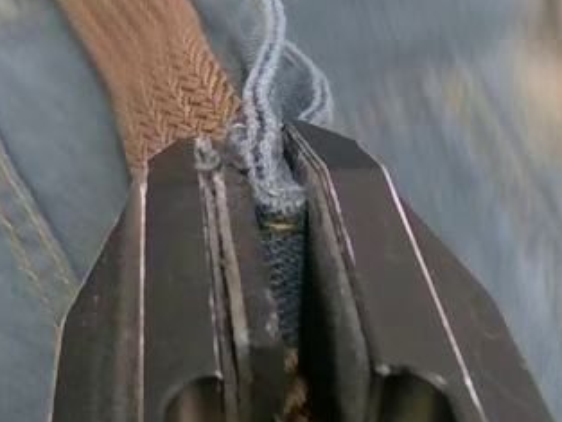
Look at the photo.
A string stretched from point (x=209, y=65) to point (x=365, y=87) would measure 4cm.
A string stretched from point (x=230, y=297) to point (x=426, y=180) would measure 7cm.
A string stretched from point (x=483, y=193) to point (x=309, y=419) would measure 7cm.
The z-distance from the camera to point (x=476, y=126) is 13cm.
